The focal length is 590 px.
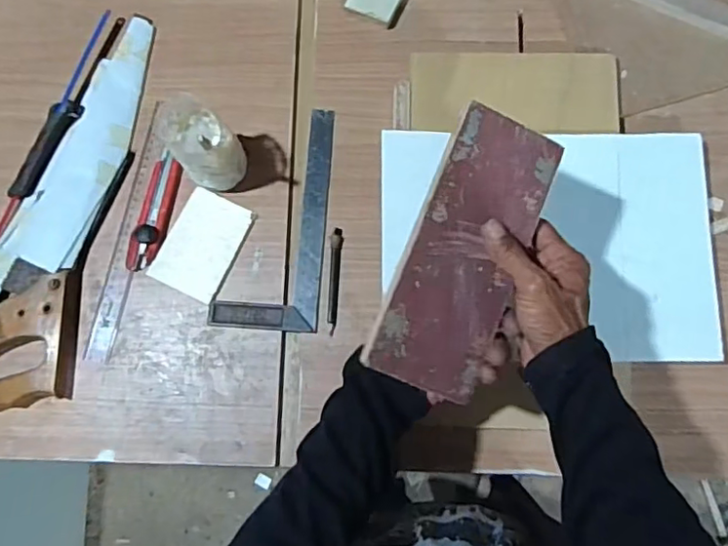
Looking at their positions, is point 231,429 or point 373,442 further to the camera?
point 231,429

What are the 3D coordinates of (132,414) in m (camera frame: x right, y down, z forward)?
(-0.239, 0.147, 0.606)

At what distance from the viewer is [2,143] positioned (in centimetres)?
65.8

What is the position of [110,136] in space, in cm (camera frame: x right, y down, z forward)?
(-28.2, -15.3, 65.4)

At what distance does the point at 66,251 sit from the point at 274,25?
34.8 centimetres

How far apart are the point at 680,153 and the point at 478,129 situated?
292 mm

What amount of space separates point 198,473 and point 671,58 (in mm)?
1176

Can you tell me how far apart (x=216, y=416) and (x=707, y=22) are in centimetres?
67.6

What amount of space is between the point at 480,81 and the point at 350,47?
157 mm

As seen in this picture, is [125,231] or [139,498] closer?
[125,231]

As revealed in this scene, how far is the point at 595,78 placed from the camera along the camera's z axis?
0.640 m

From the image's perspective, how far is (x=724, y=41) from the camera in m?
0.638

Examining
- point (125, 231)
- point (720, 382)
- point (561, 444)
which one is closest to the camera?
point (561, 444)

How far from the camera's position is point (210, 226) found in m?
0.638

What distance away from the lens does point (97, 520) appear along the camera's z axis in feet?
4.301

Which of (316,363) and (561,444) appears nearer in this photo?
(561,444)

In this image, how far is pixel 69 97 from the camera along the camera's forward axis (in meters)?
0.661

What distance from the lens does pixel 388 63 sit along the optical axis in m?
0.668

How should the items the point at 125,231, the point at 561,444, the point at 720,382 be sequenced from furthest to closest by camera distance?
the point at 125,231, the point at 720,382, the point at 561,444

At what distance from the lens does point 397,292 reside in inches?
17.05

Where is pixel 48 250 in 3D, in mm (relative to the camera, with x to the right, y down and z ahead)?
(-338, -25, 628)

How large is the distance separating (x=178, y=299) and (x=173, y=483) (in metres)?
0.839

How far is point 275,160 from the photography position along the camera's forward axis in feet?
2.154
